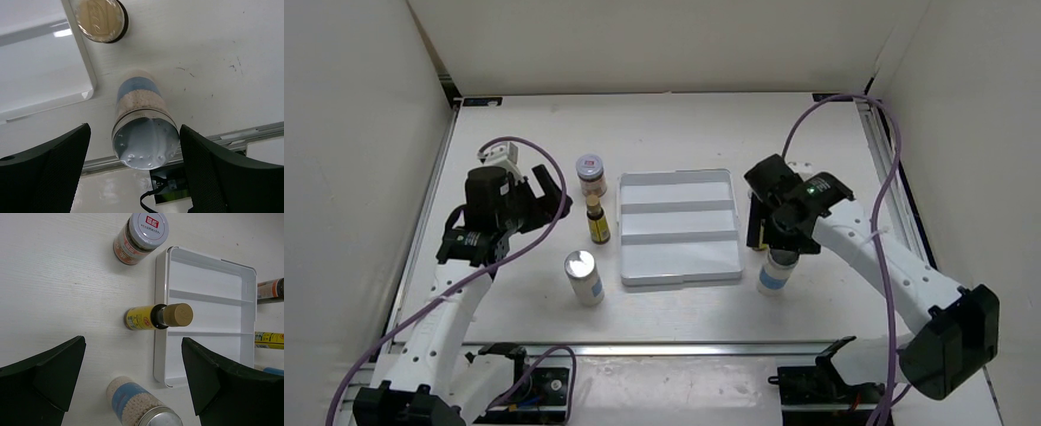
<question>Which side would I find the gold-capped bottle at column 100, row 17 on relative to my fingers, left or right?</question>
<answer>left</answer>
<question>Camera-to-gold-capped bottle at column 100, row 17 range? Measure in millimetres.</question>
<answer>about 100 millimetres</answer>
